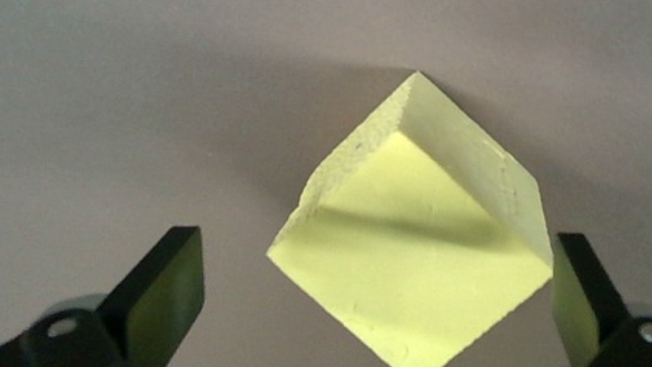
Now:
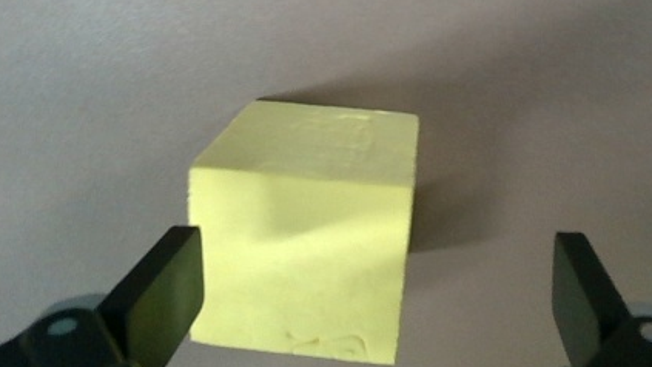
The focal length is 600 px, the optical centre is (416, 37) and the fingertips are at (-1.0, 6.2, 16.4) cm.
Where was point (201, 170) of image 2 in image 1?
[401, 136]
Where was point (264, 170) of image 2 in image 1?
[449, 173]
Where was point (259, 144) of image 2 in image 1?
[436, 134]
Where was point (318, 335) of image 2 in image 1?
[376, 323]
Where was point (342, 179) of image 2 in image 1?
[506, 226]
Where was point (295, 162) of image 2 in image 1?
[468, 181]
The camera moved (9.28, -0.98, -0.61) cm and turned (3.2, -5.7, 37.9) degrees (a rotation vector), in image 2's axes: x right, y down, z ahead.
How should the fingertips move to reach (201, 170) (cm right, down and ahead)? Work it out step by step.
In image 1: (401, 136)
Lens distortion: small
Corrected for the turn = (401, 136) rotated by (-3.2, 5.7, -37.9) degrees = (533, 138)
Shift in x = 533 - 201 = 332 px
Pixels from centre = 533 - 416 = 117 px
Depth = (focal length * move right - pixels from centre * move ahead) / shift = (600 * 9.28 - 117 * (-0.61)) / 332 = (5568 - (-71.37)) / 332 = 5639.37 / 332 = 17.0 cm
Right of the camera = (x - centre x) * depth / focal length = (201 - 416) * 17.0 / 600 = -6.1 cm
Down from the camera = (y - centre y) * depth / focal length = (170 - 37) * 17.0 / 600 = 3.8 cm
From the fingertips = (right, down, depth) - fingertips = (-6.1, 3.8, 17.0) - (-1.0, 6.2, 16.4) = (-5.1, -2.4, 0.6) cm
Would the fingertips close on that exact spot? no
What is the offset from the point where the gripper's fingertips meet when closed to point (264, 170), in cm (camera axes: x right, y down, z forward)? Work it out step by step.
In image 1: (449, 173)
Lens distortion: small
Corrected for the turn = (449, 173) rotated by (-3.2, 5.7, -37.9) degrees = (596, 139)
Shift in x = 596 - 264 = 332 px
Pixels from centre = 596 - 416 = 180 px
Depth = (focal length * move right - pixels from centre * move ahead) / shift = (600 * 9.28 - 180 * (-0.61)) / 332 = (5568 - (-109.8)) / 332 = 5677.8 / 332 = 17.1 cm
Right of the camera = (x - centre x) * depth / focal length = (264 - 416) * 17.1 / 600 = -4.3 cm
Down from the camera = (y - centre y) * depth / focal length = (170 - 37) * 17.1 / 600 = 3.8 cm
From the fingertips = (right, down, depth) - fingertips = (-4.3, 3.8, 17.1) - (-1.0, 6.2, 16.4) = (-3.3, -2.4, 0.7) cm
Would the fingertips close on that exact spot? no
